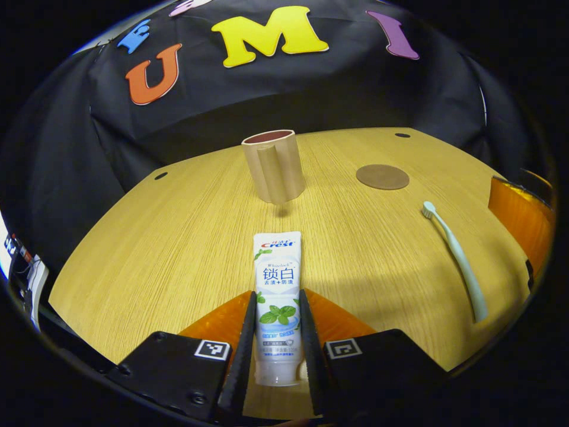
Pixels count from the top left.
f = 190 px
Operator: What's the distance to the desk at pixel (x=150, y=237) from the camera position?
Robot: ~0.241 m
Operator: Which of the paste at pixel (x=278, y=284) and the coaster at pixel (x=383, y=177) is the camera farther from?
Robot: the coaster
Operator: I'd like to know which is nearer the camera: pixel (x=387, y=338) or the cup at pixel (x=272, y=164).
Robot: pixel (x=387, y=338)
